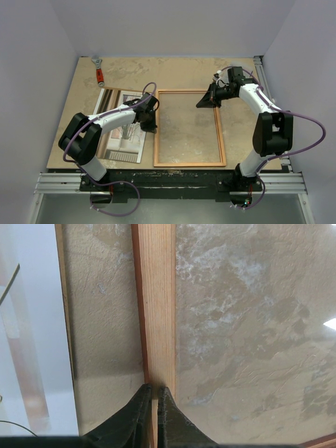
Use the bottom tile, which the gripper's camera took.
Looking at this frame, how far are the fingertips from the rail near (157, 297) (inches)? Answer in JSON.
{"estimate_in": 2.3}
